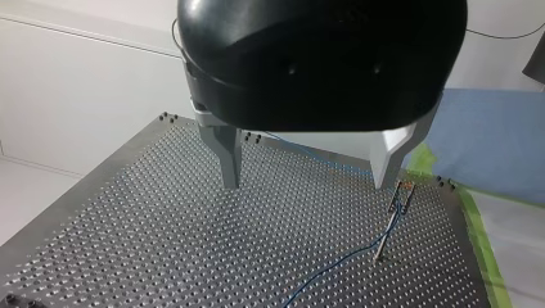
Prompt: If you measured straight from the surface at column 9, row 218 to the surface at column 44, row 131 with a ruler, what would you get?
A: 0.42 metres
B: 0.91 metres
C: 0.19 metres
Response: A: 0.42 metres

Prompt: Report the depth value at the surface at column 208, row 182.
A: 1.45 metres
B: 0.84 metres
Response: B: 0.84 metres

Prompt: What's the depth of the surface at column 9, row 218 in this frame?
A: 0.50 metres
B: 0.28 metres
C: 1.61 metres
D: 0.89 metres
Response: C: 1.61 metres

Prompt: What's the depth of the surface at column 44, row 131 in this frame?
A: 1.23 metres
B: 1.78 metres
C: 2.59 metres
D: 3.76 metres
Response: B: 1.78 metres

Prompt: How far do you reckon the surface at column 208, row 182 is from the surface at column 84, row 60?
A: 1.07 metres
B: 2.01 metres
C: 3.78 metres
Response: A: 1.07 metres

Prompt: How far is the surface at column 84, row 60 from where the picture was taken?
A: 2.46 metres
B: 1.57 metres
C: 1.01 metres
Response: B: 1.57 metres

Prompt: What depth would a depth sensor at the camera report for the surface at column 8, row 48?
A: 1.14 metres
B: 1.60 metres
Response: B: 1.60 metres

